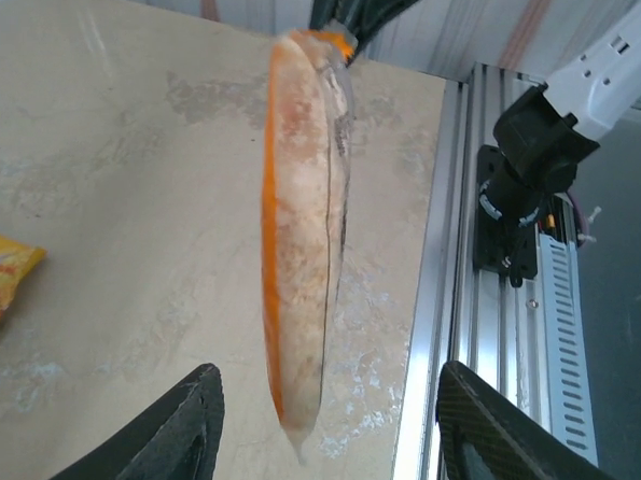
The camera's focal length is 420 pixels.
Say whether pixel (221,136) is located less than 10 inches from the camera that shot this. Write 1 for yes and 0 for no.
0
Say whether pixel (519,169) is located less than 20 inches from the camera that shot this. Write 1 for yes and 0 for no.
1
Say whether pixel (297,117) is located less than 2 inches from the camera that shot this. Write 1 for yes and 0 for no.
0
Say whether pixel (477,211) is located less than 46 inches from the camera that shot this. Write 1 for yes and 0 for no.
1
